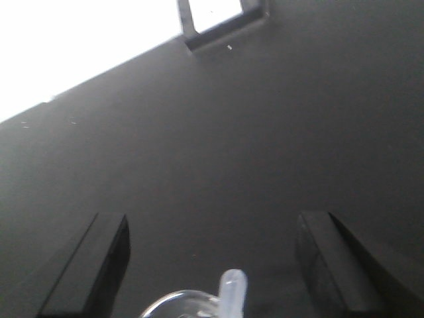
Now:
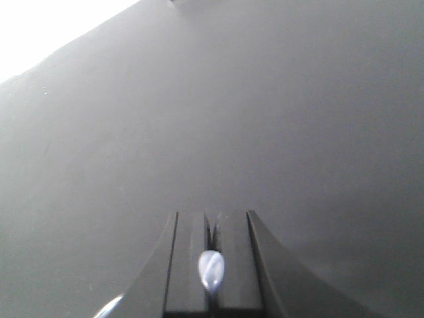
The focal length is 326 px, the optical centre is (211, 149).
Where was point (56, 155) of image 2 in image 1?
[85, 181]
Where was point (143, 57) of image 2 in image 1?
[164, 97]
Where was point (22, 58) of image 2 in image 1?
[51, 89]
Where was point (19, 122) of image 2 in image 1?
[48, 148]
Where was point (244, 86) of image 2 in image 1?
[251, 131]
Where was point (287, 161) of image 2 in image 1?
[285, 197]
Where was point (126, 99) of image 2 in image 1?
[149, 135]
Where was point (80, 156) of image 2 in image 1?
[107, 183]
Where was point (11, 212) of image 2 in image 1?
[44, 231]
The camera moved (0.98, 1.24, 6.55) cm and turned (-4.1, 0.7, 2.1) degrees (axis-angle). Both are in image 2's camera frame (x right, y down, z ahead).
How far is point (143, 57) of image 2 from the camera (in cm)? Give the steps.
In image 1: (164, 97)
Lens distortion: small
Corrected for the turn = (164, 97) rotated by (4.1, -0.7, -2.1) degrees = (157, 75)
Shift in y = 75 − 57 = 18 px
Pixels from centre = 75 − 149 = -74 px
Depth = (focal length × move down − pixels from centre × move ahead) / shift = (326 × 1.24 − (-74) × 6.55) / 18 = (404.24 − (-484.7)) / 18 = 888.94 / 18 = 49.4 cm
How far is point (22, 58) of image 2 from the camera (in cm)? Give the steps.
In image 1: (51, 89)
Lens distortion: small
Corrected for the turn = (51, 89) rotated by (4.1, -0.7, -2.1) degrees = (41, 70)
Shift in x = 41 − 22 = 19 px
Pixels from centre = 41 − 211 = -170 px
Depth = (focal length × move right − pixels from centre × move ahead) / shift = (326 × 0.98 − (-170) × 6.55) / 19 = (319.48 − (-1113.5)) / 19 = 1432.98 / 19 = 75.4 cm
